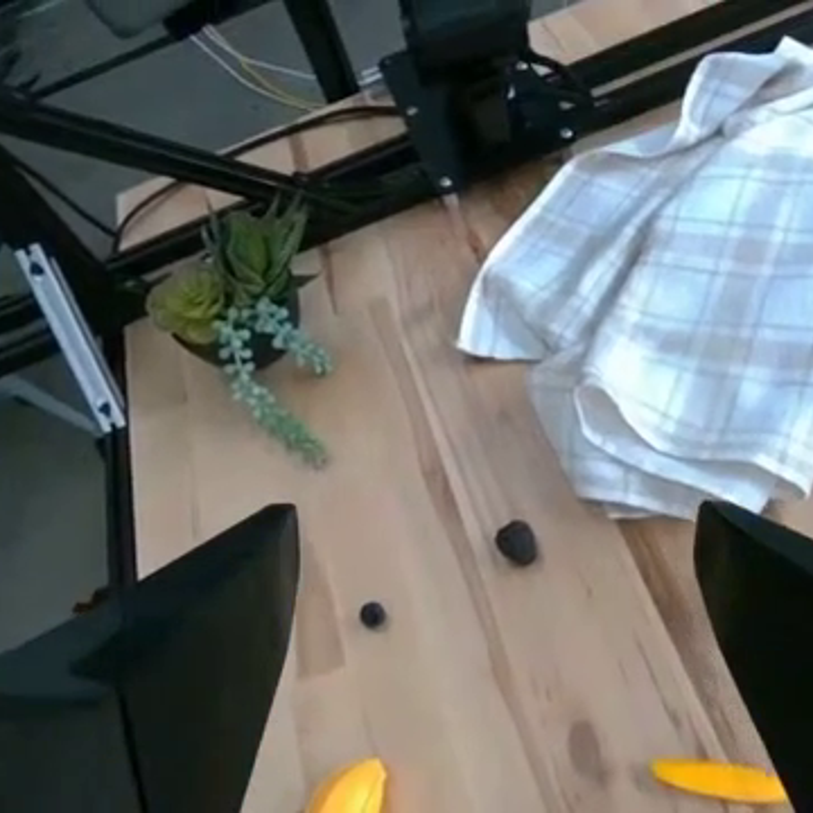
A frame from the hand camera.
Numbering the items starting from the image's right edge, which gets number 1, the dark berry located at (516, 540) or the banana located at (721, 780)?
=> the banana
Which direction, left or right, would the banana located at (721, 780) need to go to end up on the other side of the dark berry located at (516, 540) as seen by the camera?
=> left
